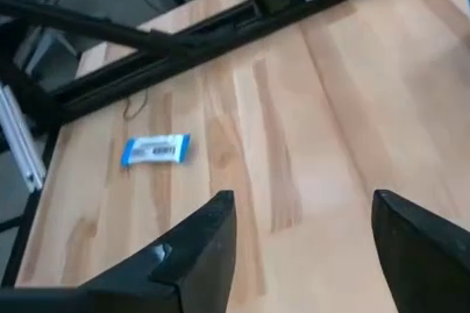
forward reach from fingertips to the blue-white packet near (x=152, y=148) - 30.2 centimeters
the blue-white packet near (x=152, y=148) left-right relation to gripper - left
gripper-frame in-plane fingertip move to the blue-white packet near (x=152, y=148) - 15.2 centimeters left; 9.5 centimeters down
